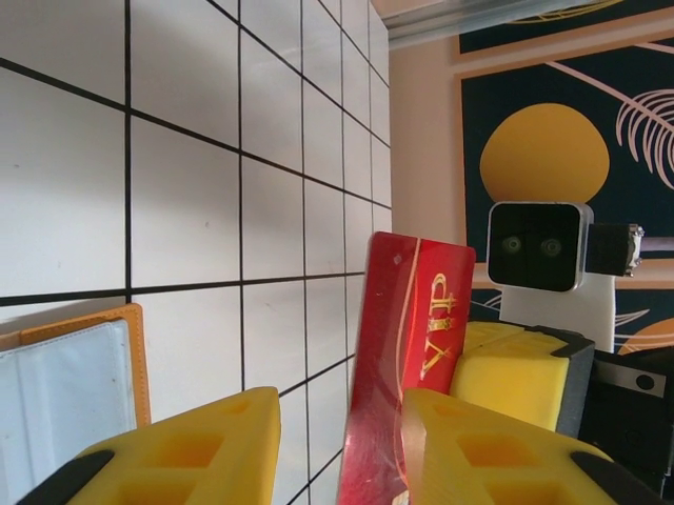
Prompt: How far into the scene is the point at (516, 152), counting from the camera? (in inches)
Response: It's roughly 25.8 inches from the lens.

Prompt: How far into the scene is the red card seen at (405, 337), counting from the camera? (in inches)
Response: It's roughly 4.1 inches from the lens.

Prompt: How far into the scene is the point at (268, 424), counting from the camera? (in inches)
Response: It's roughly 3.1 inches from the lens.

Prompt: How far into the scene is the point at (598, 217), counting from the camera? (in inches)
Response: It's roughly 24.0 inches from the lens.

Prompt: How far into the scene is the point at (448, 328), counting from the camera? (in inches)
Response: It's roughly 4.7 inches from the lens.

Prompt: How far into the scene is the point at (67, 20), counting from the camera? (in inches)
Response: It's roughly 7.8 inches from the lens.

